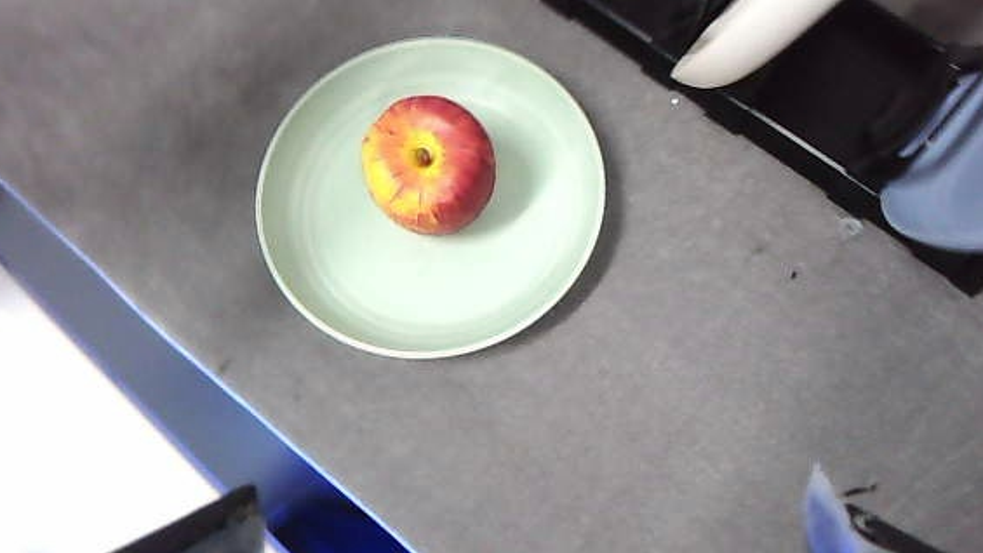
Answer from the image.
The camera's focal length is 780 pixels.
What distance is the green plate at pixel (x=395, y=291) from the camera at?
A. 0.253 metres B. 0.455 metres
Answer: B
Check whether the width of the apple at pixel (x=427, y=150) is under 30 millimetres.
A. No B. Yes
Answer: A
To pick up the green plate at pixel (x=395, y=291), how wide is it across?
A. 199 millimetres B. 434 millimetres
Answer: A
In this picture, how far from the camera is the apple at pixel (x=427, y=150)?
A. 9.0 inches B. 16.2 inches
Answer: B
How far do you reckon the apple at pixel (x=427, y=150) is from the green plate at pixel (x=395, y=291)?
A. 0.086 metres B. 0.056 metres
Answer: A
